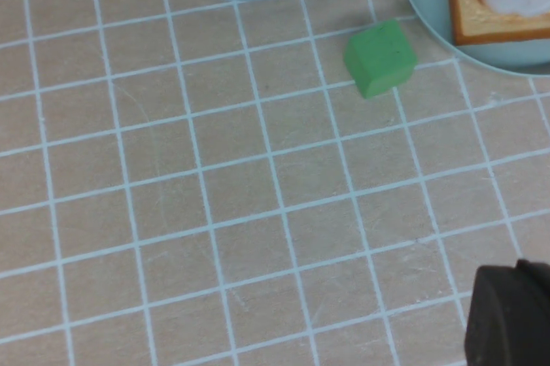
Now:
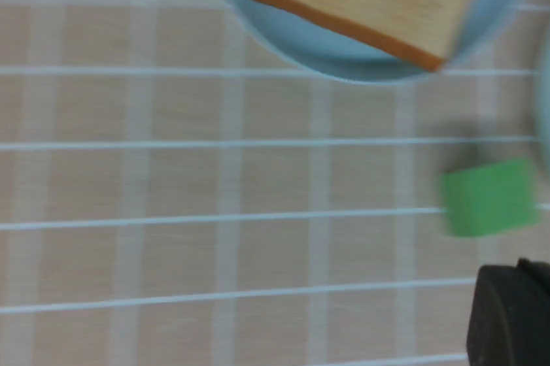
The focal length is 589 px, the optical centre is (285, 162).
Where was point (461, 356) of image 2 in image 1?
[393, 185]
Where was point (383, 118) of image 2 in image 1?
[293, 24]
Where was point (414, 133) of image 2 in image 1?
[317, 30]
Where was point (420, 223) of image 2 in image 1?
[338, 93]
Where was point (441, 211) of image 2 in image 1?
[353, 81]
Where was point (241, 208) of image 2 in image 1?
[196, 108]
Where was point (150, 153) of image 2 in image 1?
[119, 82]
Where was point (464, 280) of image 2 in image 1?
[382, 130]
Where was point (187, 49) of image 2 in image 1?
[134, 6]
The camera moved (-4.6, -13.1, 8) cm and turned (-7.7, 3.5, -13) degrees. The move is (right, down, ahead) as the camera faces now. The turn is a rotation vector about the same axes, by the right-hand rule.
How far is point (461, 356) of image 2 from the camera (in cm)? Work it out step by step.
Same point in image 1: (393, 185)
Lens distortion: small
With the camera's turn undone = (393, 185) rotated by (7.7, -3.5, 13) degrees = (358, 126)
Disparity in y = 126 - 356 = -230 px
Pixels from centre = 126 - 162 = -36 px
Depth = (focal length · move down - pixels from centre · move ahead) / disparity = (589 · (-13.1) - (-36) · 8) / (-230) = (-7715.9 - (-288)) / (-230) = -7427.9 / (-230) = 32.3 cm
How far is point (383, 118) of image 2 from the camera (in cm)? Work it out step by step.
Same point in image 1: (293, 24)
Lens distortion: small
With the camera's turn undone = (293, 24) rotated by (7.7, -3.5, 13) degrees = (298, -60)
Disparity in y = -60 - 118 = -178 px
Pixels from centre = -60 - 162 = -222 px
Depth = (focal length · move down - pixels from centre · move ahead) / disparity = (589 · (-13.1) - (-222) · 8) / (-178) = (-7715.9 - (-1776)) / (-178) = -5939.9 / (-178) = 33.4 cm
